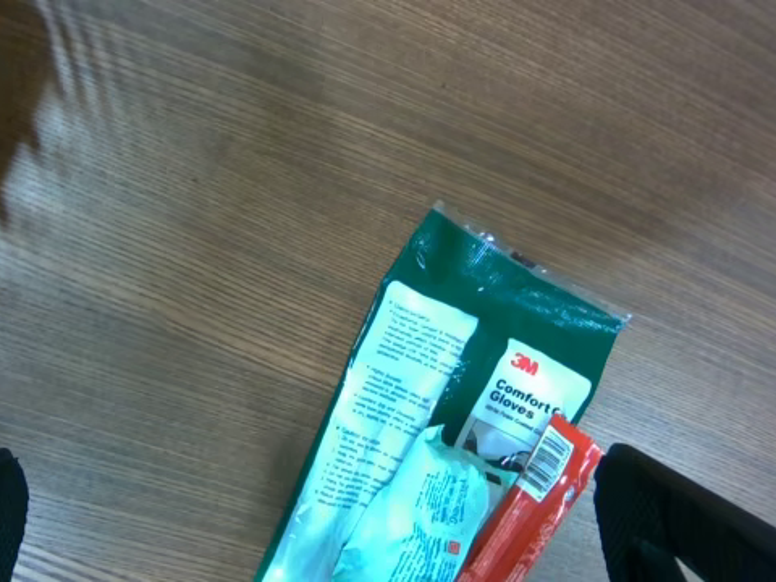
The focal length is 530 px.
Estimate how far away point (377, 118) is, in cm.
27.7
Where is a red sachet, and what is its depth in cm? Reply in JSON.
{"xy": [535, 506], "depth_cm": 23.8}
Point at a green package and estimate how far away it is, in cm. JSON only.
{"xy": [485, 345], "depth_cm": 27.2}
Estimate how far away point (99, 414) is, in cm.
25.6
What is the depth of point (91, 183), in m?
0.25
